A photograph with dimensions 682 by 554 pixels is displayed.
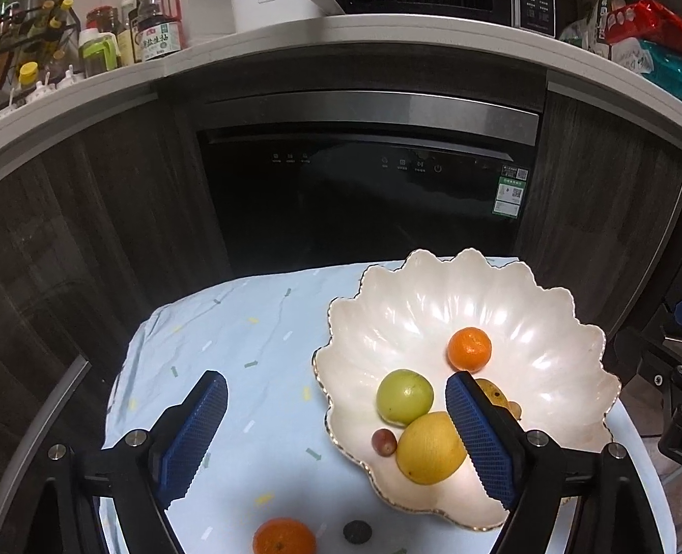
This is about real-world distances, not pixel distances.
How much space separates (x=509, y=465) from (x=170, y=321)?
39.5cm

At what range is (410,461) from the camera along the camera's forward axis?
18.9cm

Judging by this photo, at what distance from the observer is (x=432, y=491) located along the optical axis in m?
0.190

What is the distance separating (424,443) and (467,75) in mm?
431

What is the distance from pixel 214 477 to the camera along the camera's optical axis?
0.216 m

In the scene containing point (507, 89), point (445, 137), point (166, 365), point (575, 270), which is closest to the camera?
point (166, 365)

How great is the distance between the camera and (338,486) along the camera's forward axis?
21.6 centimetres

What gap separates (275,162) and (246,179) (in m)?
0.076

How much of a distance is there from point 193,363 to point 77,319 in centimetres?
26.7

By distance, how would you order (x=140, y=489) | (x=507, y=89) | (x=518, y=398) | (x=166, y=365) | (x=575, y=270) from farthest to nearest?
(x=575, y=270) → (x=507, y=89) → (x=166, y=365) → (x=518, y=398) → (x=140, y=489)

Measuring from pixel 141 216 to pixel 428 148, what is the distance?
0.499m

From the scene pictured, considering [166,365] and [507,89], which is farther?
[507,89]

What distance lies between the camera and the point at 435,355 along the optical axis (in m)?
0.308

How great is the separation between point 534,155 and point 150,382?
582mm

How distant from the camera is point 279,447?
0.243m

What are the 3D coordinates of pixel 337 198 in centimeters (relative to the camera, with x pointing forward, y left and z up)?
(52.8, 0.5, 13.4)

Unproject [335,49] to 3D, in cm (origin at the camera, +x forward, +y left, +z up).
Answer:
(36.3, 0.7, 32.7)

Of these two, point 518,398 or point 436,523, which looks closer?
point 436,523

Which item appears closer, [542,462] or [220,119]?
[542,462]

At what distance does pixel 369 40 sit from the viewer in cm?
32.2

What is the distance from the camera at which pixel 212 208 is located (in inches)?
24.50

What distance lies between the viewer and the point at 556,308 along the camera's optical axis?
28.1 centimetres

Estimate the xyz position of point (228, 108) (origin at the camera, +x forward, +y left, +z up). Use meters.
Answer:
(0.464, 0.194, 0.295)
